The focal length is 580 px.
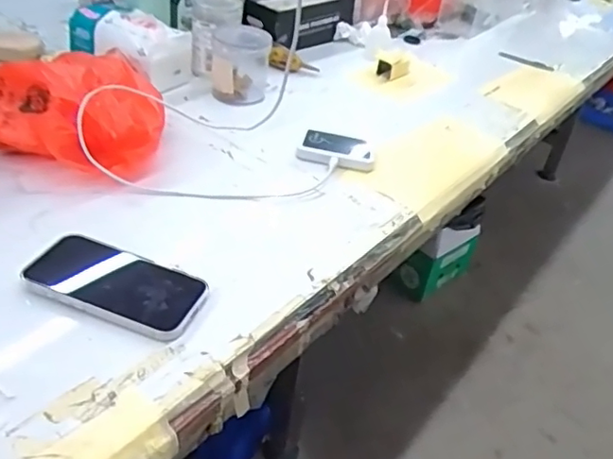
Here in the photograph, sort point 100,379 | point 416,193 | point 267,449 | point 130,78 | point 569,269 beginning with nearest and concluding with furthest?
1. point 100,379
2. point 130,78
3. point 416,193
4. point 267,449
5. point 569,269

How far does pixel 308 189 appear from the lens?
69.1cm

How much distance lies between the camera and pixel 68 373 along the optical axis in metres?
0.452

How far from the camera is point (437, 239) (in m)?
1.530

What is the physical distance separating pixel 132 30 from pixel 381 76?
16.83 inches

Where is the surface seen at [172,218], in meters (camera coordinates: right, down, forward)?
(-0.148, -0.013, 0.651)

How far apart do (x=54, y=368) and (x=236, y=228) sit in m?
0.267

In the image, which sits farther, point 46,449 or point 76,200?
point 76,200

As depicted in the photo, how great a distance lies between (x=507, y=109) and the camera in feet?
3.266

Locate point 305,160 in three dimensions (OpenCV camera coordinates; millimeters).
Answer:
(-1, -90, 749)

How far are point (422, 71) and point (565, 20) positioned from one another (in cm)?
100.0

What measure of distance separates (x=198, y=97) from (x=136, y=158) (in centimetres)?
22.7

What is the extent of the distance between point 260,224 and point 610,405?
4.077 ft

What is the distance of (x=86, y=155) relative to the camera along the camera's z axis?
640 mm

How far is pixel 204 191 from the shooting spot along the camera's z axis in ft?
2.141

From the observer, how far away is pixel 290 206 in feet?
2.210

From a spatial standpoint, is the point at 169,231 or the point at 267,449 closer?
the point at 169,231

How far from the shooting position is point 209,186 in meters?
0.662

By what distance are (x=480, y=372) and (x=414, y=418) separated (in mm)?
244

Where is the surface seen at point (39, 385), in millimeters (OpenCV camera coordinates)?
(-194, 114, 440)

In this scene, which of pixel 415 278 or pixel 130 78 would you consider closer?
pixel 130 78

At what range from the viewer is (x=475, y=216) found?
1595 millimetres

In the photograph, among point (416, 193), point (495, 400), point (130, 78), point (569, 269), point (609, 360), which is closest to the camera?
point (130, 78)
